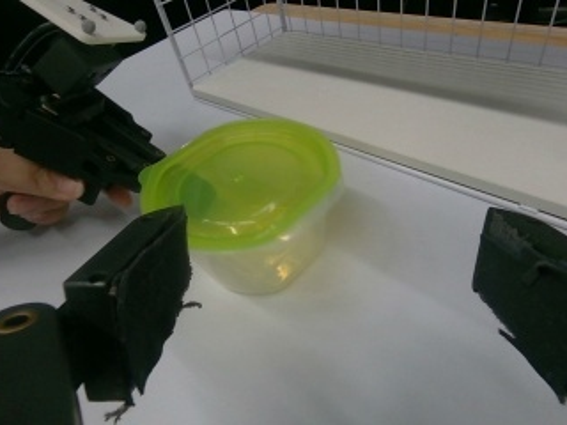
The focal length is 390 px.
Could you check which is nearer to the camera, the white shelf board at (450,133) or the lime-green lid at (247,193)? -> That's the lime-green lid.
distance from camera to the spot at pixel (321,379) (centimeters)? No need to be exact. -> Roughly 18 cm.
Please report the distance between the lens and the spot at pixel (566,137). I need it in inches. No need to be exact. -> I'd say 10 in.
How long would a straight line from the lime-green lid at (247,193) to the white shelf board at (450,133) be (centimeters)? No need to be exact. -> That's roughly 16 cm.
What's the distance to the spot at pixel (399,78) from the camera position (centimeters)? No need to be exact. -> 34 cm or so.
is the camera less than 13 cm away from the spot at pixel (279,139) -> Nope.
